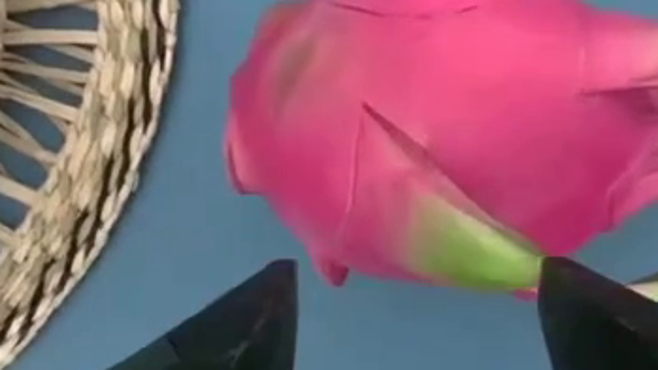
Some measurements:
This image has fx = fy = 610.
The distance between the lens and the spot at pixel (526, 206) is five inches.
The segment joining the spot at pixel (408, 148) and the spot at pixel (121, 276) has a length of six inches.
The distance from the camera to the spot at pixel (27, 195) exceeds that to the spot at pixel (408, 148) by four inches.
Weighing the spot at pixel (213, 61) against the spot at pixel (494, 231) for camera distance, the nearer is the spot at pixel (494, 231).
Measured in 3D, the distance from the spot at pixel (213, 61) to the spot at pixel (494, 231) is five inches.
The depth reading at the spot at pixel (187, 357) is three inches.
